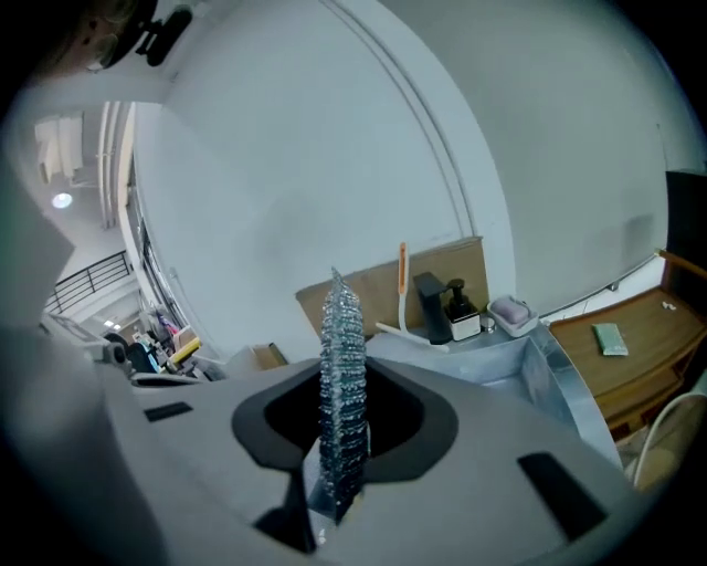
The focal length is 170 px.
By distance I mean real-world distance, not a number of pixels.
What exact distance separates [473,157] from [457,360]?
479mm

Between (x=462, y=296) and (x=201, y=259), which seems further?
(x=201, y=259)

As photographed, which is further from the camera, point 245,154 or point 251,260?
point 251,260

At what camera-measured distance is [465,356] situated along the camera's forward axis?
12.38 inches

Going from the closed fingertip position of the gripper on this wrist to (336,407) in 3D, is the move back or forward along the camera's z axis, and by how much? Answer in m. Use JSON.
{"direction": "back", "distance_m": 0.050}

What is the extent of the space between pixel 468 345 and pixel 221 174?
41.21 inches

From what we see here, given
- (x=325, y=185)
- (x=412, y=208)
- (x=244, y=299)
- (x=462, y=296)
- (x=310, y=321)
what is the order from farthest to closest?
(x=244, y=299) > (x=310, y=321) > (x=325, y=185) > (x=412, y=208) > (x=462, y=296)

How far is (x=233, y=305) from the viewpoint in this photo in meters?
0.828

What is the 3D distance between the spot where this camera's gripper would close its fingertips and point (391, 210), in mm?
405

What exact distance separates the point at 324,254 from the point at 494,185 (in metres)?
0.510

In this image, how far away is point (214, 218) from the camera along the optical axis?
64.0 centimetres

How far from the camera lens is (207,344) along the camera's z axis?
1.313 meters

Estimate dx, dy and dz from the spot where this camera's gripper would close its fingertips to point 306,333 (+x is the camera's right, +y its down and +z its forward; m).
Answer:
(-0.190, 0.194, 0.587)

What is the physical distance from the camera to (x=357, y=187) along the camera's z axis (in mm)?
424

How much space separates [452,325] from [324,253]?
41.3 cm

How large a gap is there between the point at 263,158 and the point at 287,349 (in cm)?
85.9

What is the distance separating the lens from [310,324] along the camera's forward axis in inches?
25.77

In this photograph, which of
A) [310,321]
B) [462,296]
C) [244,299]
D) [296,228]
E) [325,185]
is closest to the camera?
[462,296]

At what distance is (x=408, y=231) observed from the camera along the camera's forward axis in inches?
16.76

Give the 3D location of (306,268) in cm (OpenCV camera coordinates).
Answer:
(-15.7, -3.1, 56.8)

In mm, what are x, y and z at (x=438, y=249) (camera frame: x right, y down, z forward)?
(219, -70, 390)

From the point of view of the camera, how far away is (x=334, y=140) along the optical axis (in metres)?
0.390

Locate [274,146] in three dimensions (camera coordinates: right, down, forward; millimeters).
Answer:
(-255, -432, 438)

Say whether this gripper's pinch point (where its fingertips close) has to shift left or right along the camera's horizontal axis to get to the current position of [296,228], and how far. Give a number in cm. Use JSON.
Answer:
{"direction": "left", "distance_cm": 17.5}

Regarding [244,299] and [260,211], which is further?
[244,299]

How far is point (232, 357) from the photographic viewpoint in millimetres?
793

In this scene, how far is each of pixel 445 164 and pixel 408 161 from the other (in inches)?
3.70
